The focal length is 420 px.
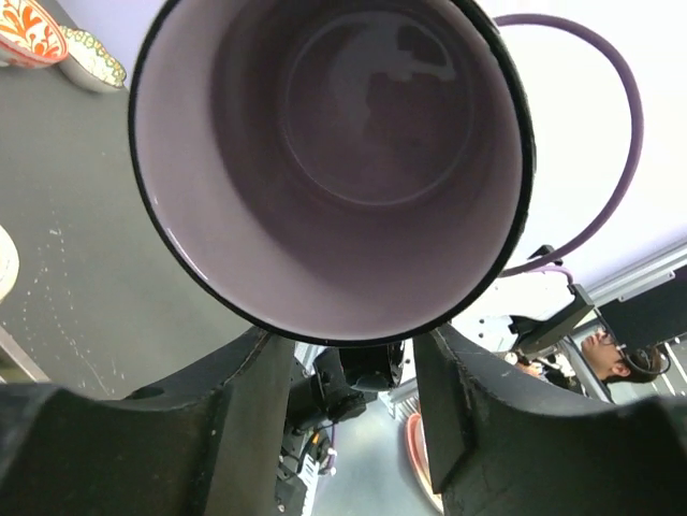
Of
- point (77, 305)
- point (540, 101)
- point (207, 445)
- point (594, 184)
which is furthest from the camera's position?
point (594, 184)

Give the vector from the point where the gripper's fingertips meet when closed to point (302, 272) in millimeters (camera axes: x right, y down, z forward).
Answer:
(-16, -15, -16)

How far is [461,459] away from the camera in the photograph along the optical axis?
0.261 feet

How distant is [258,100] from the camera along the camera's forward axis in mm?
139

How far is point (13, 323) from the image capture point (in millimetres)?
348

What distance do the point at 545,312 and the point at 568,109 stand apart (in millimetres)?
388

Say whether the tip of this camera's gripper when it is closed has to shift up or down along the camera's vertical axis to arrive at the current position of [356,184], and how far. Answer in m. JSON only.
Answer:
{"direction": "up", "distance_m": 0.049}

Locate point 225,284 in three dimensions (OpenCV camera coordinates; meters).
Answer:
(-0.033, 0.007, 0.111)

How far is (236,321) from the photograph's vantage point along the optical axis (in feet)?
2.003

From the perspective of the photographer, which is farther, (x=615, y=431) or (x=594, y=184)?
(x=594, y=184)

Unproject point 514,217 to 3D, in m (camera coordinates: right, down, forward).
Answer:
(0.036, -0.009, 0.090)

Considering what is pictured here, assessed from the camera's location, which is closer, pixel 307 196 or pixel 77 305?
pixel 307 196

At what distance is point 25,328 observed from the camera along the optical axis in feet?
1.161

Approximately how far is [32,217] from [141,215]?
147 mm

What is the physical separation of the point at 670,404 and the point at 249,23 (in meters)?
0.120

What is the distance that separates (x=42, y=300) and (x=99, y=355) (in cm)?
7.1

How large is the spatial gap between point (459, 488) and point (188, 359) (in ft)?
1.536

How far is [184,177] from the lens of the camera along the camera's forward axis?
0.362 feet

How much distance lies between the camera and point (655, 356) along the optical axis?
95.2 centimetres

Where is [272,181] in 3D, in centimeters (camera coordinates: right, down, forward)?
(-2.7, -2.8, 14.9)

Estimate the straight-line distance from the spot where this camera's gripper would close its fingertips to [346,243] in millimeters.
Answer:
25

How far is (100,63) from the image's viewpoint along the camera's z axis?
1.962 ft

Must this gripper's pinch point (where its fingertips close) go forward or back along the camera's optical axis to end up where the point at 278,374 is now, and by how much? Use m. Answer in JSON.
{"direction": "back", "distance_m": 0.032}

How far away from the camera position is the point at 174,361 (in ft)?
1.552

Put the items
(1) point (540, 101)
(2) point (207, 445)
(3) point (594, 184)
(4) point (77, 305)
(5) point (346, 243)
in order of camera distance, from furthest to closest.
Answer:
(3) point (594, 184) > (1) point (540, 101) > (4) point (77, 305) > (5) point (346, 243) > (2) point (207, 445)

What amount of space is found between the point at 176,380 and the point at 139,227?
522 mm

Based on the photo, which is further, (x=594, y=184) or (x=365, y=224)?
(x=594, y=184)
